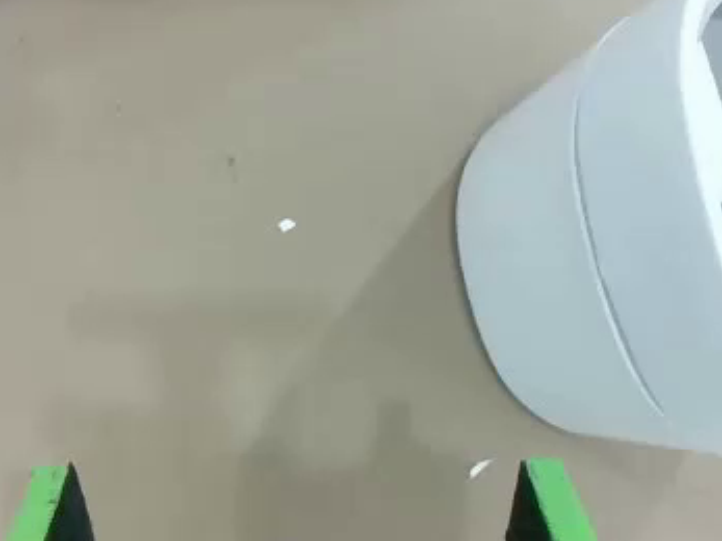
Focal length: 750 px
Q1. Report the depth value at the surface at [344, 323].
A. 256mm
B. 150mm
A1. A

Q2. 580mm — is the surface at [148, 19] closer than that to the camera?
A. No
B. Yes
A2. B

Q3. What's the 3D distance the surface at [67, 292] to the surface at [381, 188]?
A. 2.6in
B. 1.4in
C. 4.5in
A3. C

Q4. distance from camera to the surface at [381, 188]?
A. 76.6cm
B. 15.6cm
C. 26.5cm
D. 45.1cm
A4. C

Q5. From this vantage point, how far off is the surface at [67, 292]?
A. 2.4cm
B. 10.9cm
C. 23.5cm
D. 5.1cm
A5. C

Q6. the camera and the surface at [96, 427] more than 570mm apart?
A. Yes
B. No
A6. B

